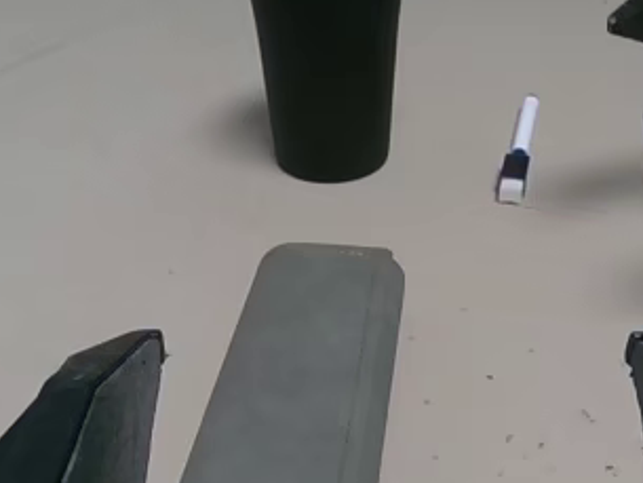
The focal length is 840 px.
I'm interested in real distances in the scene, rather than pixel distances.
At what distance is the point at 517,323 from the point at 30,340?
195 mm

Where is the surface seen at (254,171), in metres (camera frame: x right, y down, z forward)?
(-0.035, -0.036, 0.439)

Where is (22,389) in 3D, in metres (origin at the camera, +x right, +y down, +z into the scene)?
(-0.112, 0.056, 0.309)

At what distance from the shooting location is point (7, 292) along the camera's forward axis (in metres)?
0.36

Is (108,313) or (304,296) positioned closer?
(304,296)

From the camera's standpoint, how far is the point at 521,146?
1.431ft

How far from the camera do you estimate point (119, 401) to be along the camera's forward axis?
10.8cm

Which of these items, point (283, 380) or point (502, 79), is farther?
point (502, 79)

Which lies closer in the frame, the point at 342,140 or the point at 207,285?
the point at 207,285

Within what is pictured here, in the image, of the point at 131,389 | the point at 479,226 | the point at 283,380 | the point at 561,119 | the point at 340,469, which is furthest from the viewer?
the point at 561,119

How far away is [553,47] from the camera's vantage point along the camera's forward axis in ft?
1.85

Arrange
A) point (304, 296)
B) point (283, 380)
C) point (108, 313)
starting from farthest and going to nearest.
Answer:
point (108, 313) > point (304, 296) > point (283, 380)

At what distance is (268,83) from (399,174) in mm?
80

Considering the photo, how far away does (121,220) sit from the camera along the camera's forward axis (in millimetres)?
405

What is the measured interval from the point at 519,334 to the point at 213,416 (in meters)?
0.13

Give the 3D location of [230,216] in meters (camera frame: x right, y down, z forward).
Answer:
(-0.043, -0.012, 0.403)

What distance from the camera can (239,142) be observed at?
1.532 feet

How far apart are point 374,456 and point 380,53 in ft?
0.69

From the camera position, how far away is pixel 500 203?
0.40m

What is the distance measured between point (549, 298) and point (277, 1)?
0.17 metres

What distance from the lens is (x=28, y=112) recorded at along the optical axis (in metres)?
0.51

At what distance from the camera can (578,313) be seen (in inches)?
13.01

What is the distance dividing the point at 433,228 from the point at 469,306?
5.9 cm
